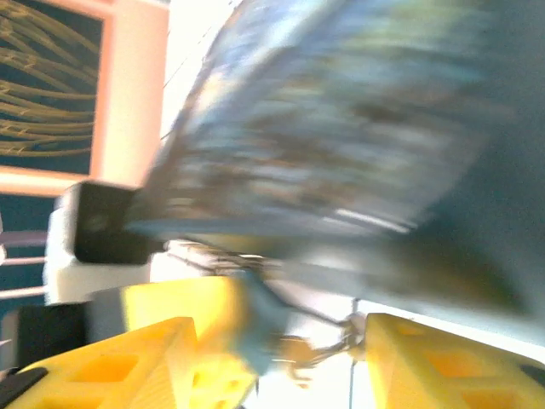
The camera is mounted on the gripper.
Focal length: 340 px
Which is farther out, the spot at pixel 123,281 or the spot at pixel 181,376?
spot at pixel 123,281
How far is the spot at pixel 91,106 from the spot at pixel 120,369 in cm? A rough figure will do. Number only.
68
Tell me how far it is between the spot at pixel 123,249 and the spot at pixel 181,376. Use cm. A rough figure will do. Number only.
11
